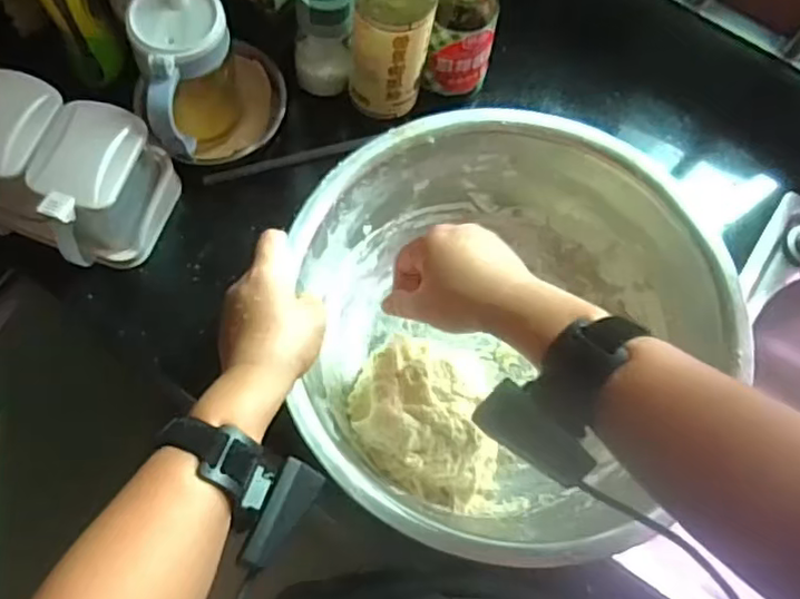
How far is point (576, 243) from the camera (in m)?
0.491
